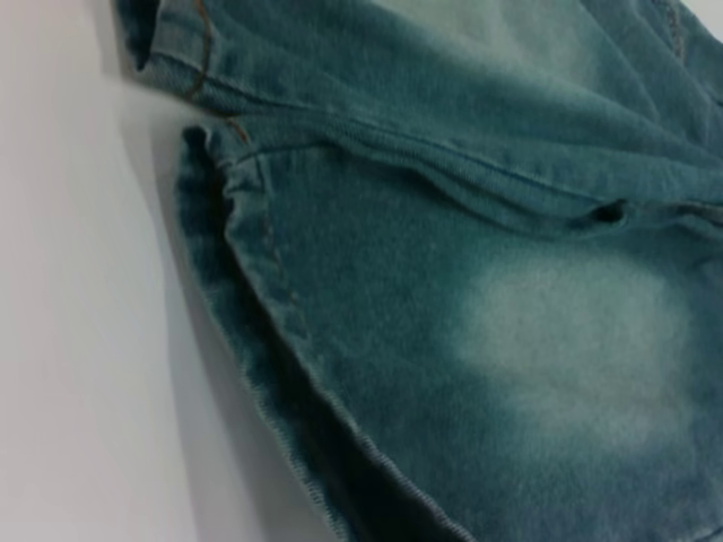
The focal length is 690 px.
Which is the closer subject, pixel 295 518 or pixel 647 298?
pixel 295 518

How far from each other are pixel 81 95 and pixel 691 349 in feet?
1.00

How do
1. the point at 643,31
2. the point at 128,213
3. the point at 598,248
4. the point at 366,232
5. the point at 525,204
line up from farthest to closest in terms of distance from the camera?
the point at 643,31
the point at 598,248
the point at 525,204
the point at 366,232
the point at 128,213

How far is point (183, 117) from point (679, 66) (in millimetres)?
341

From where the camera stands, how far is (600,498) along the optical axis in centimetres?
26.2

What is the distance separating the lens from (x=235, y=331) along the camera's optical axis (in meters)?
0.19

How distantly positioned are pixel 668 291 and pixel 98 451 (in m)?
0.29

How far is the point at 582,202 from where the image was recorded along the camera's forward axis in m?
0.30

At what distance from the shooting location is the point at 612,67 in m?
0.38

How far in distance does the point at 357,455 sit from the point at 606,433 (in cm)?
13.2

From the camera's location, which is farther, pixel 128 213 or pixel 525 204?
pixel 525 204

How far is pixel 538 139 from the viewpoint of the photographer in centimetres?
31.6

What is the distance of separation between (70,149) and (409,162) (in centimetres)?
10.7

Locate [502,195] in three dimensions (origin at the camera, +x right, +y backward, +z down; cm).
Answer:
(5.7, -26.4, -3.0)

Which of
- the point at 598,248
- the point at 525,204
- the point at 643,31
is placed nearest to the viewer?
the point at 525,204

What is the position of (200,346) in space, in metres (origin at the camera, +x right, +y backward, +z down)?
(-0.041, -0.183, 0.019)

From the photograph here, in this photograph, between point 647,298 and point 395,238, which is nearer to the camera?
point 395,238

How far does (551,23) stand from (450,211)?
145mm

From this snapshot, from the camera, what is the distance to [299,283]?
20.9cm

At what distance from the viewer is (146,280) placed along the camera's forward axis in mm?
178

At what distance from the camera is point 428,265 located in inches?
9.68

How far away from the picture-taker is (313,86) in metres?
0.22

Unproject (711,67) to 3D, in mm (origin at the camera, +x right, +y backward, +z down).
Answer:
(239, -465, -140)
